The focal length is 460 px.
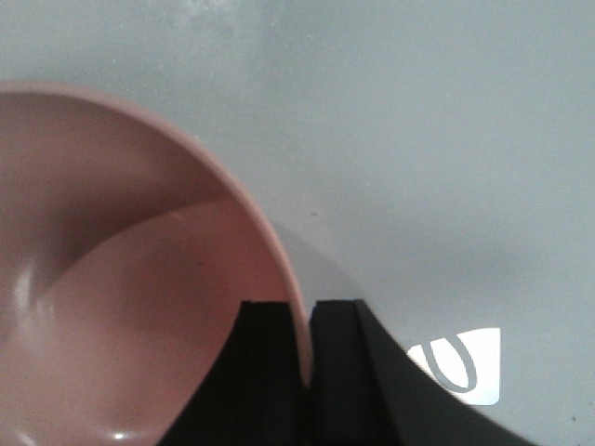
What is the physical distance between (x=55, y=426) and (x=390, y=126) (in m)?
0.152

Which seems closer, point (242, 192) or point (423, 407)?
point (423, 407)

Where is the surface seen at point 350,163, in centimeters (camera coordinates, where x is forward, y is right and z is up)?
(16.2, 2.0, 1.7)

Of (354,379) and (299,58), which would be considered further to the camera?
(299,58)

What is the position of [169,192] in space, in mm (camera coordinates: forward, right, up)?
(151, -41, 6)

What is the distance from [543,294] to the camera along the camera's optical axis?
15.5 cm

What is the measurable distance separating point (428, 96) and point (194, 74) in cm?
8.3

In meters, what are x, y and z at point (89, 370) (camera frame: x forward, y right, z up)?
(0.161, -0.072, -0.055)

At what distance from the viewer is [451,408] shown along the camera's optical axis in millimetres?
71

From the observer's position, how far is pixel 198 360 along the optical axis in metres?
0.158

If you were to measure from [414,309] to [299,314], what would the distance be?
0.071 metres

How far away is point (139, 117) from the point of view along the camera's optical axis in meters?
0.170

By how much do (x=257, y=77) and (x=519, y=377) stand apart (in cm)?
13.8

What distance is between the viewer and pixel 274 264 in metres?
0.159

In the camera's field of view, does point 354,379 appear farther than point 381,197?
No

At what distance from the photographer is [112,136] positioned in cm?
13.1

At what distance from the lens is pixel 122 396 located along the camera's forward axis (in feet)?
0.526

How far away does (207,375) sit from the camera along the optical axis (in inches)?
3.22

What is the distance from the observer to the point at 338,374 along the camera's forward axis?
8.5 cm

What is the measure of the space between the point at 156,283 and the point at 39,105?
2.72 inches

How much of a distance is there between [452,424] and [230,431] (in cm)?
3.3
